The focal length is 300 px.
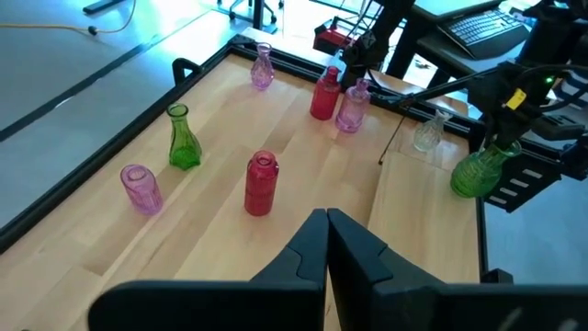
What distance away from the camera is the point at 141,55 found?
7.192 ft

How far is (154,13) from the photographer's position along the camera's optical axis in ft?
8.512

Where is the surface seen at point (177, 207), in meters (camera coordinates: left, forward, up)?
(0.213, 0.531, -0.070)

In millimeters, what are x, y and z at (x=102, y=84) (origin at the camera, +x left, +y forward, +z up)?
(1273, 1932, 552)

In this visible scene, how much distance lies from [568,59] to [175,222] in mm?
631

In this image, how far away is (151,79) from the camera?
2.035 meters

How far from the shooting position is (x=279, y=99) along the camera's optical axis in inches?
30.48

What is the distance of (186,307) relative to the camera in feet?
0.115

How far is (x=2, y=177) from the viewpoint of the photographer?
55.65 inches

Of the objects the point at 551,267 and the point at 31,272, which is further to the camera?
the point at 551,267

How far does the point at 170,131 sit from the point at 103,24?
7.869 feet

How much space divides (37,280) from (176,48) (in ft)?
7.466

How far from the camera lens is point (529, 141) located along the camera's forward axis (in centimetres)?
79.8

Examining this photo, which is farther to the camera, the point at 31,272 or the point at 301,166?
the point at 301,166

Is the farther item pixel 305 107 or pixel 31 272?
pixel 305 107

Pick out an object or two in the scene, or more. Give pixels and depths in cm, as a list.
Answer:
- vase (476, 173): 53.3 cm

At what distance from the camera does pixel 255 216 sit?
54.5cm

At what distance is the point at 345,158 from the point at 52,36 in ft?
8.515
